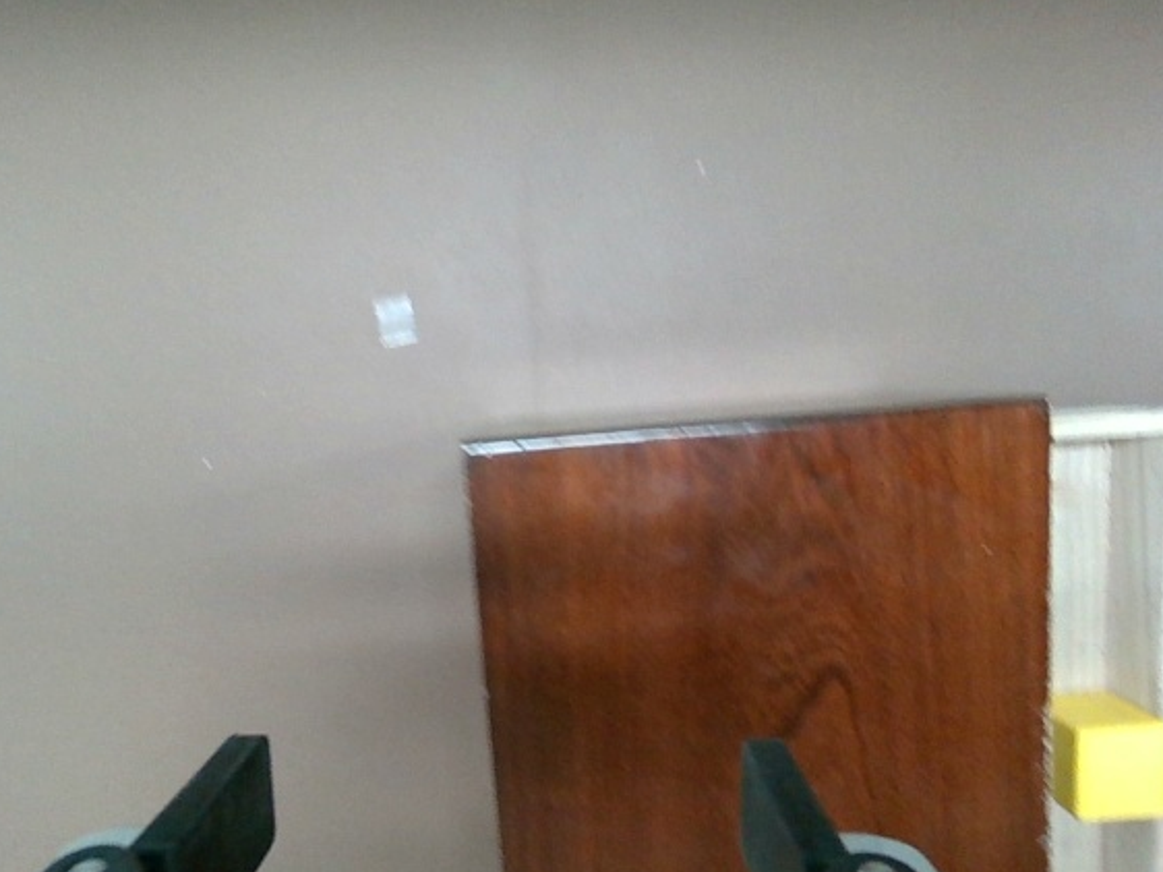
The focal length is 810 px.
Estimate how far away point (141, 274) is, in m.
0.55
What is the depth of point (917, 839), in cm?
36.6
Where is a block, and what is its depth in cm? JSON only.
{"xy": [1114, 775], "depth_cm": 40.4}
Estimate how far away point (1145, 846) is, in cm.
43.4
